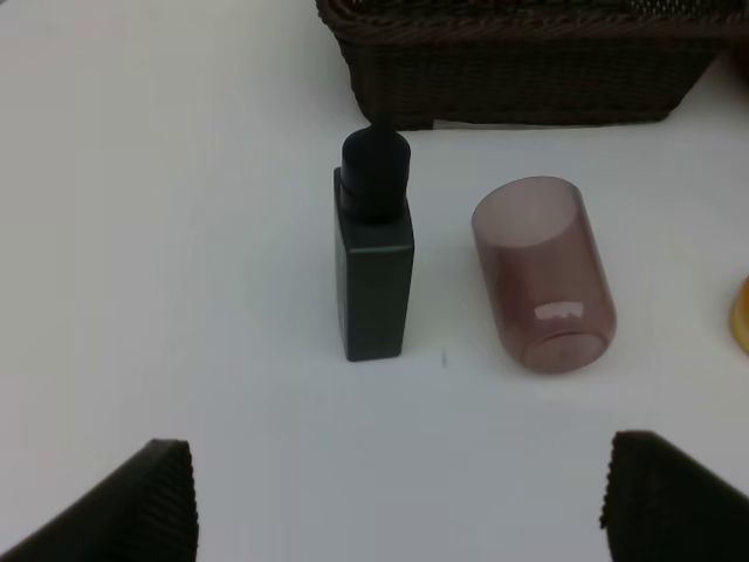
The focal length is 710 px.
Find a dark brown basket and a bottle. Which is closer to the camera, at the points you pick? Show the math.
Dark brown basket: pixel (464, 61), depth ≈ 47.3 cm
Bottle: pixel (370, 180), depth ≈ 30.8 cm
Depths: 30.8 < 47.3
Closer: bottle
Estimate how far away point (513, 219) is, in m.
0.41
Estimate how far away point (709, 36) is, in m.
0.45
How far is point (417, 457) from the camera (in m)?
0.38
